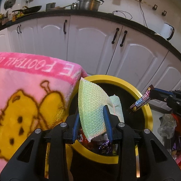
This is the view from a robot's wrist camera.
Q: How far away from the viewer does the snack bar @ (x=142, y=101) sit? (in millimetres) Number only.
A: 153
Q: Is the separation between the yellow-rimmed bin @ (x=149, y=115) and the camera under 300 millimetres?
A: Yes
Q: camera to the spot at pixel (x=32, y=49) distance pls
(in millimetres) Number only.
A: 772
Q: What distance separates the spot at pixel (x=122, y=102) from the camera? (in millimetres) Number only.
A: 317
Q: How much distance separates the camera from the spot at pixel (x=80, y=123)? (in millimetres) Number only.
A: 100
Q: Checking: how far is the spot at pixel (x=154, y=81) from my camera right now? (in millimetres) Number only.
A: 609
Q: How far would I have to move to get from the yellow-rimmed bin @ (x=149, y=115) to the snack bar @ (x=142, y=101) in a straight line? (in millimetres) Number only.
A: 114
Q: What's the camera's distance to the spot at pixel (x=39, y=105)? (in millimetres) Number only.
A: 133
